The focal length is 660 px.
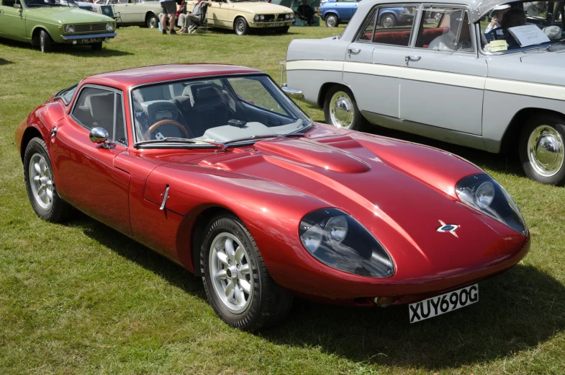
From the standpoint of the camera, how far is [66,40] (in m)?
15.0

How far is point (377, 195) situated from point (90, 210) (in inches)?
88.0

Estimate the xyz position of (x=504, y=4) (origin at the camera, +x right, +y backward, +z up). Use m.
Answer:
(2.24, -6.64, 1.84)

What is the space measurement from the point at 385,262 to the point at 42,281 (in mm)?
2460

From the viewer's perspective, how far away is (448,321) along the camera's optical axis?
3719 millimetres

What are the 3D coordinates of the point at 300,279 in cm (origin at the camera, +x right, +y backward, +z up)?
(9, -321, -45)

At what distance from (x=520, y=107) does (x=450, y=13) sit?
1.38 m

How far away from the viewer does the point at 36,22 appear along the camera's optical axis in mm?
15281

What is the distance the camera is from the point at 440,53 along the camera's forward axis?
7027 millimetres

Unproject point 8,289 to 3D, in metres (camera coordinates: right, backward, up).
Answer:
(-1.79, -4.29, -0.66)

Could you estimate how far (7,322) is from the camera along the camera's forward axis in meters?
3.86

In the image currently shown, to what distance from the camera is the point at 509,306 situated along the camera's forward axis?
12.7 feet

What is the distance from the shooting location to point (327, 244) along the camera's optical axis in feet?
10.6

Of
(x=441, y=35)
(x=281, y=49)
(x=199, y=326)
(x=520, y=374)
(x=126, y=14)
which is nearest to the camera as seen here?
(x=520, y=374)

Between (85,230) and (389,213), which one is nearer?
(389,213)

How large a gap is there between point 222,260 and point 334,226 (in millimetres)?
742

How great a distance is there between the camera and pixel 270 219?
10.8 ft

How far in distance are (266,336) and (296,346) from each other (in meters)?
0.19

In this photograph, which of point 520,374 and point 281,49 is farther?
point 281,49

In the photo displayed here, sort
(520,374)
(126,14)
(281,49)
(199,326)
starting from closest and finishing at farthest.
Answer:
(520,374)
(199,326)
(281,49)
(126,14)

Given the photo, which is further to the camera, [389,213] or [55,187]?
[55,187]

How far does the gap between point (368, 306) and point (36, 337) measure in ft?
6.15

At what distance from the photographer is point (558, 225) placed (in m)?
5.20
